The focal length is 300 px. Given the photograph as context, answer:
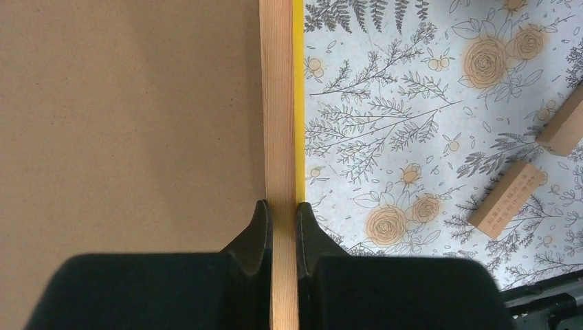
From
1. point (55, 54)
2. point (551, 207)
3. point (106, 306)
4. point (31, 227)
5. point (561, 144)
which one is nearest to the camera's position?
point (106, 306)

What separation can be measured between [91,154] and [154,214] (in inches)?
2.24

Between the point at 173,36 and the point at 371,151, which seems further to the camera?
the point at 371,151

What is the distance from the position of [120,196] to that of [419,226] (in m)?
0.259

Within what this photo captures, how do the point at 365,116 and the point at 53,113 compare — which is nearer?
the point at 53,113

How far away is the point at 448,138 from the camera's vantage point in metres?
0.271

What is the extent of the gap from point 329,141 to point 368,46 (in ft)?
0.284

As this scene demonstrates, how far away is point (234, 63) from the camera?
0.627ft

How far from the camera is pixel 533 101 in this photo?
270 millimetres

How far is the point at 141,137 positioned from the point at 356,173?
178 mm

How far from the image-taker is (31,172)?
0.196 meters

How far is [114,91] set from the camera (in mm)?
190

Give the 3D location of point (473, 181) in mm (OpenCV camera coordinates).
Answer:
(173, 13, 282)

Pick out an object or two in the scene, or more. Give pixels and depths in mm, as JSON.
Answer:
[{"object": "bare wood rail", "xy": [278, 103], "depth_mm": 130}]

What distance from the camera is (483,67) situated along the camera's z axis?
261 mm

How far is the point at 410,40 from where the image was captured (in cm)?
25.2

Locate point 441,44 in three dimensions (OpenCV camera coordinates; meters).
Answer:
(0.129, -0.108, 0.254)

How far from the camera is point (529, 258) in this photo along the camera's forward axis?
11.94 inches
